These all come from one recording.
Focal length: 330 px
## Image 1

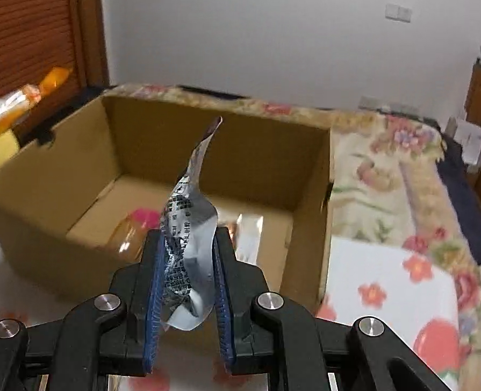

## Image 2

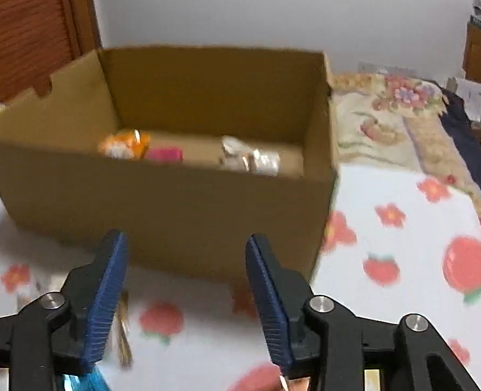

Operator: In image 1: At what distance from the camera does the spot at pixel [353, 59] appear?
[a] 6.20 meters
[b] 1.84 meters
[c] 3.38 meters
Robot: b
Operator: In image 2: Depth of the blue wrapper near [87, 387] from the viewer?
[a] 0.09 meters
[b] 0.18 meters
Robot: b
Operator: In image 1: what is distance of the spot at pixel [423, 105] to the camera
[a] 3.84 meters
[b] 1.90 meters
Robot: b
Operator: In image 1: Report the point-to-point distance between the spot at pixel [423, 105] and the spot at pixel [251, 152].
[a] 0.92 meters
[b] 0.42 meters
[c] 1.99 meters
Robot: c
